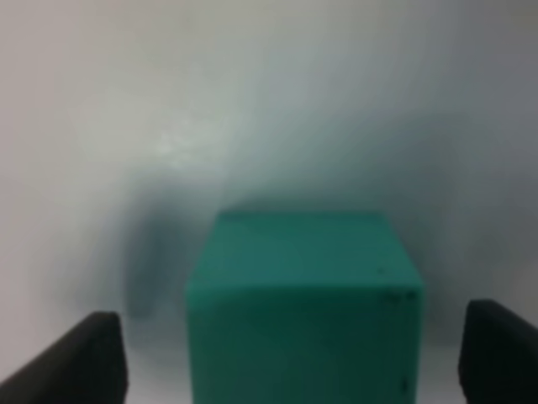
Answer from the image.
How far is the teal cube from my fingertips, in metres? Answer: 0.04 m from the fingertips.
